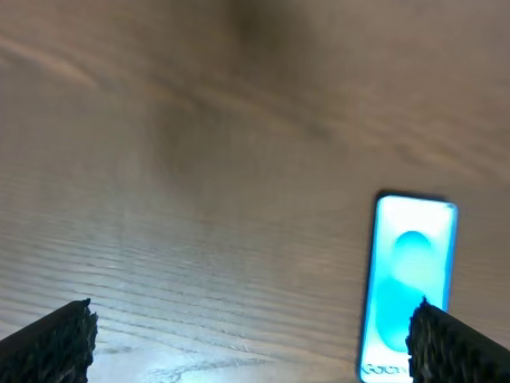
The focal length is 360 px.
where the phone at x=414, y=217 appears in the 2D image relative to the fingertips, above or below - Above.
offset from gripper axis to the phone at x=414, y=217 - Right 13.5 centimetres, down 7.9 centimetres.
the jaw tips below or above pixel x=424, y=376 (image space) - Above.
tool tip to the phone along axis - 19.5 centimetres.
